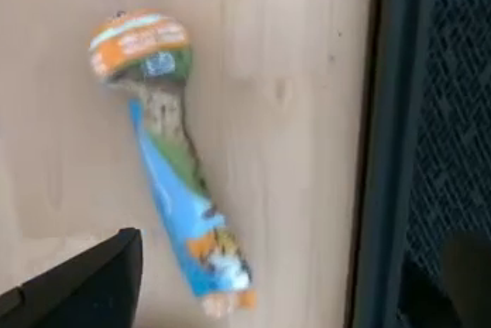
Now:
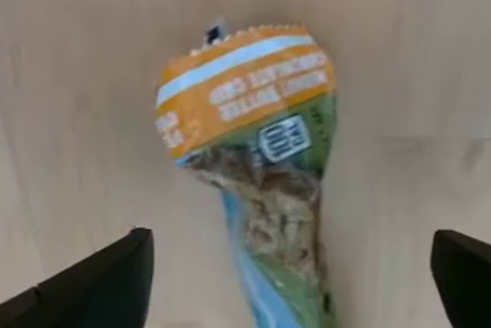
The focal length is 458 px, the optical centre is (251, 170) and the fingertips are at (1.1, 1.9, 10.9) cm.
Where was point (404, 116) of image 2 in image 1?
[236, 66]
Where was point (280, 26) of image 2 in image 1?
[157, 10]
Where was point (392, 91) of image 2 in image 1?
[226, 50]
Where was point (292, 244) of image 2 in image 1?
[170, 123]
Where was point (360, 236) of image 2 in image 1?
[223, 150]
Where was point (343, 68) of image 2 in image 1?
[196, 38]
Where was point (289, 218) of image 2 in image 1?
[166, 107]
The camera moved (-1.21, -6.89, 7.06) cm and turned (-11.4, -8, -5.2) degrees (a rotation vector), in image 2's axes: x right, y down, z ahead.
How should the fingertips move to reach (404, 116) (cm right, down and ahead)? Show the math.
Same point in image 1: (236, 66)
Lens distortion: small
Without the rotation = (236, 66) rotated by (11.4, 8, 5.2) degrees = (316, -35)
Shift in y = -35 - 116 = -151 px
Pixels from centre = -35 - 170 = -205 px
Depth = (focal length * move down - pixels from centre * move ahead) / shift = (458 * (-6.89) - (-205) * 7.06) / (-151) = (-3155.62 - (-1447.3)) / (-151) = -1708.32 / (-151) = 11.3 cm
Right of the camera = (x - centre x) * depth / focal length = (404 - 251) * 11.3 / 458 = 3.8 cm
Down from the camera = (y - centre y) * depth / focal length = (116 - 170) * 11.3 / 458 = -1.3 cm
From the fingertips = (right, down, depth) - fingertips = (3.8, -1.3, 11.3) - (1.1, 1.9, 10.9) = (2.7, -3.2, 0.4) cm
Is that point where the fingertips would close? no
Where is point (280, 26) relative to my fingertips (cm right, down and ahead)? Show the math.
Same point in image 1: (157, 10)
Lens distortion: small
Without the rotation = (157, 10) rotated by (11.4, 8, 5.2) degrees = (237, -103)
Shift in y = -103 - 26 = -129 px
Pixels from centre = -103 - 170 = -273 px
Depth = (focal length * move down - pixels from centre * move ahead) / shift = (458 * (-6.89) - (-273) * 7.06) / (-129) = (-3155.62 - (-1927.38)) / (-129) = -1228.24 / (-129) = 9.5 cm
Right of the camera = (x - centre x) * depth / focal length = (280 - 251) * 9.5 / 458 = 0.6 cm
Down from the camera = (y - centre y) * depth / focal length = (26 - 170) * 9.5 / 458 = -3.0 cm
From the fingertips = (right, down, depth) - fingertips = (0.6, -3.0, 9.5) - (1.1, 1.9, 10.9) = (-0.5, -4.9, -1.4) cm
Is that point where the fingertips would close? no
